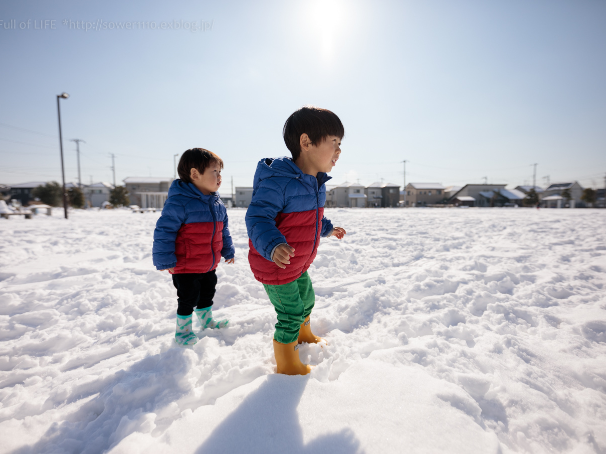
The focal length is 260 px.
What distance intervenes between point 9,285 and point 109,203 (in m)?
39.1

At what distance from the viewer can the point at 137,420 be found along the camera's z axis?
120 centimetres

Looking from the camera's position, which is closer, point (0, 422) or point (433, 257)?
point (0, 422)

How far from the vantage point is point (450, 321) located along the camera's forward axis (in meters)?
2.10

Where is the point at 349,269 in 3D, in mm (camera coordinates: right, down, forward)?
(671, 599, 3682)

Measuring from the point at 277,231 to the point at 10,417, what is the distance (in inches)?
61.6

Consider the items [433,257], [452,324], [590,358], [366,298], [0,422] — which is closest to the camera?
[0,422]

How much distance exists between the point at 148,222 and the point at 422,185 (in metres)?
53.5

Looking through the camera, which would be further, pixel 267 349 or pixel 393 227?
pixel 393 227

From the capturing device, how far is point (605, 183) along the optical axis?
5813 cm

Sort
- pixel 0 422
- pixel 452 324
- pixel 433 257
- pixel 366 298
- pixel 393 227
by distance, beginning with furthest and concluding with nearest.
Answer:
1. pixel 393 227
2. pixel 433 257
3. pixel 366 298
4. pixel 452 324
5. pixel 0 422

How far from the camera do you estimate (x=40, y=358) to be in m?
1.78

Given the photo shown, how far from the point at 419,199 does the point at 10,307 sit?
5744 centimetres

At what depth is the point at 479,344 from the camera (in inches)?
68.2

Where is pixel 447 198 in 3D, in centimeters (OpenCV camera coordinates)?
(3004, -582, 5287)

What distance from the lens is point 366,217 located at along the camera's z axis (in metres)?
13.5

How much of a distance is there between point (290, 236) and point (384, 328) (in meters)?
1.16

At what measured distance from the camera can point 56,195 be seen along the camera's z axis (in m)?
32.4

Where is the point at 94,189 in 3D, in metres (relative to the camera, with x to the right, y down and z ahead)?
(-40.21, -7.18, 51.32)

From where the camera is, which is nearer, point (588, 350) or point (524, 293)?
point (588, 350)

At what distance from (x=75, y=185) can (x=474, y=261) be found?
200 feet

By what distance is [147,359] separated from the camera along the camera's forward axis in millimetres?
1651

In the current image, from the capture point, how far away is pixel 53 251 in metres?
4.79
